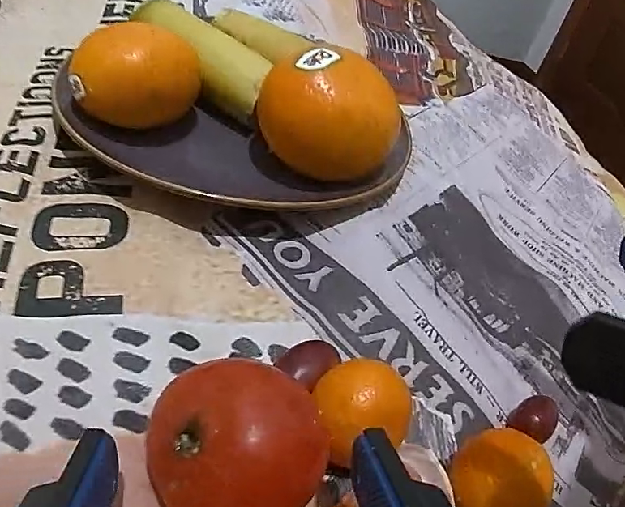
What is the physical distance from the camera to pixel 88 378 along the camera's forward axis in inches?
5.62

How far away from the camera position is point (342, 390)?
139 millimetres

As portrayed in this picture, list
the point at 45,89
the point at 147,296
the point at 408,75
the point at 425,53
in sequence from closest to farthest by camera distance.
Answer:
the point at 147,296
the point at 45,89
the point at 408,75
the point at 425,53

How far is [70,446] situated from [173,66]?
0.167m

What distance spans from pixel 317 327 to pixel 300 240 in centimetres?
4.6

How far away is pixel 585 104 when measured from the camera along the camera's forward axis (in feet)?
6.152

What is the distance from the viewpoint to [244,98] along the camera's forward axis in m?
0.237

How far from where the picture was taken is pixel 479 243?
0.255m

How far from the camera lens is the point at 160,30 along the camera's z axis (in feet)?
0.708

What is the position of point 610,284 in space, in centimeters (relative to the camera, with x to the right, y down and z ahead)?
(18.5, 1.3, 26.9)

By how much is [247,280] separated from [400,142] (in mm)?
127

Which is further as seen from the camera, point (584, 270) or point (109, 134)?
point (584, 270)

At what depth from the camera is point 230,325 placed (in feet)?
0.571

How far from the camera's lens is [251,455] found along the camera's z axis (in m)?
0.104

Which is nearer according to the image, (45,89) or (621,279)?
(45,89)

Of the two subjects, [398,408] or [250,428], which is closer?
[250,428]

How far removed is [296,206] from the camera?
0.659ft

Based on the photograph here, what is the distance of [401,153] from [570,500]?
7.22 inches

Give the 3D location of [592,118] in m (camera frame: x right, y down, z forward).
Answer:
(1.220, -0.603, 1.855)

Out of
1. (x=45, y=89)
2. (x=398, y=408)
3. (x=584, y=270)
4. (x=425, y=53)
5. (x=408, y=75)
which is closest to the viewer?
(x=398, y=408)

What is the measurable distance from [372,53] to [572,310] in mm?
238

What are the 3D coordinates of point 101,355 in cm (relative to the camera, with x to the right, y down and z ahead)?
(-6.8, 3.3, 14.9)

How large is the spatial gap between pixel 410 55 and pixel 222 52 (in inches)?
8.00
